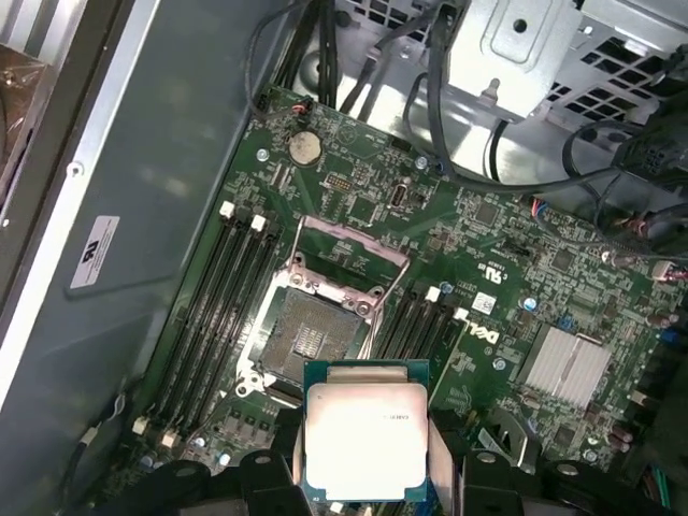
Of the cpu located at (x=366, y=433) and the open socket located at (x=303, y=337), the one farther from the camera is the open socket.
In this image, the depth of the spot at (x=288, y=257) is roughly 277mm.
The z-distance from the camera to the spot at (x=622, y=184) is 284mm.
